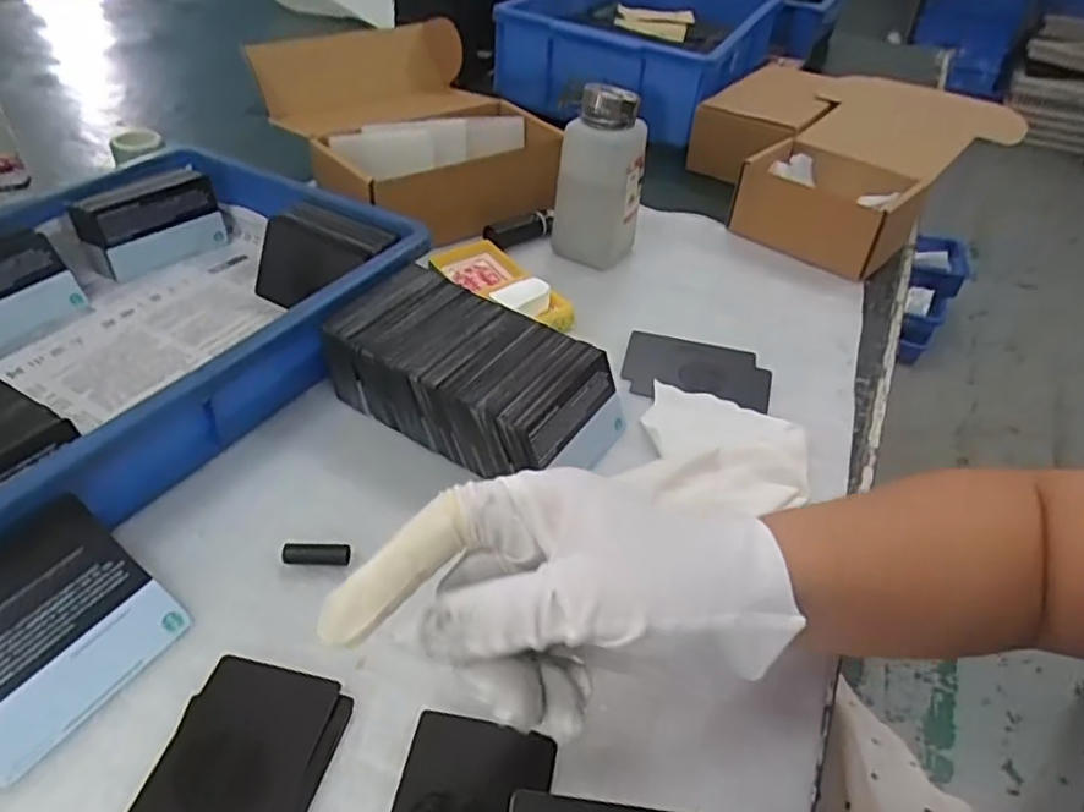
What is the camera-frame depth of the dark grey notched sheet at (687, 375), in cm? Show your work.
Edge pixels: (623, 360), (771, 387)
True size across the view ≈ 9.9 cm
Size in the image = √((771 - 623)² + (387 - 360)²) = 150 px
Focal length ≈ 740 px
Depth = focal length · true size / size in the image = 740 · 9.9 / 150 = 48.8 cm
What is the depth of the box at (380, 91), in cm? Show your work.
Edge pixels: (244, 49), (553, 200)
True size across the view ≈ 28.8 cm
Size in the image = √((553 - 244)² + (200 - 49)²) = 344 px
Depth = focal length · true size / size in the image = 740 · 28.8 / 344 = 62.0 cm
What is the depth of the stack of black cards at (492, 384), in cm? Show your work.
Edge pixels: (332, 316), (610, 447)
True size across the view ≈ 17.7 cm
Size in the image = √((610 - 332)² + (447 - 316)²) = 307 px
Depth = focal length · true size / size in the image = 740 · 17.7 / 307 = 42.7 cm
